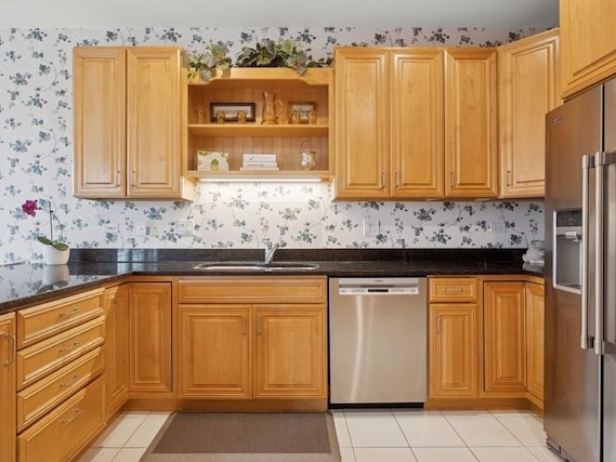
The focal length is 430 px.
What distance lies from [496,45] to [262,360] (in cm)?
282

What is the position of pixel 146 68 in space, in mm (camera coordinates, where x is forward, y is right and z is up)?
(2791, -1057, 1064)

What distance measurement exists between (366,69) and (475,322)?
5.74 ft

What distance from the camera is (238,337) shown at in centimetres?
253

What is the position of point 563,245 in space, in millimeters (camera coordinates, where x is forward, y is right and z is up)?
(2003, 1197, -66)

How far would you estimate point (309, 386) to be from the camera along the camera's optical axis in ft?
8.33

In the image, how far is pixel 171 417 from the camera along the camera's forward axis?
8.24 ft

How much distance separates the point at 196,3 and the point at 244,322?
212 centimetres

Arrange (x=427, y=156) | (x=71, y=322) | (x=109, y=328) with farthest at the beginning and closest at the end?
1. (x=427, y=156)
2. (x=109, y=328)
3. (x=71, y=322)

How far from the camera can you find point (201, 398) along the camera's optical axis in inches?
100

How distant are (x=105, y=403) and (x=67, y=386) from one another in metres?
0.43

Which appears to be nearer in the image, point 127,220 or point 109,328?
point 109,328

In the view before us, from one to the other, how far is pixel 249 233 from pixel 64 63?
6.10ft

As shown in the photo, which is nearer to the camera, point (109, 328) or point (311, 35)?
point (109, 328)

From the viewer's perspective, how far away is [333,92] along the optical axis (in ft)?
9.38

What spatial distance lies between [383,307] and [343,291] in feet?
0.85

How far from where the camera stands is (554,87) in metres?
2.65

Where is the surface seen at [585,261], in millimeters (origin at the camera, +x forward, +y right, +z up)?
(1730, 1121, -122)

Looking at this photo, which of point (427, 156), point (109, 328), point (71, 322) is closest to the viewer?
point (71, 322)

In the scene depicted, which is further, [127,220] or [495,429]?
[127,220]

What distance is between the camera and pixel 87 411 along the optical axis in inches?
79.2

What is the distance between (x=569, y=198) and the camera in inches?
75.1

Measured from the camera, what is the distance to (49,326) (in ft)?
5.61
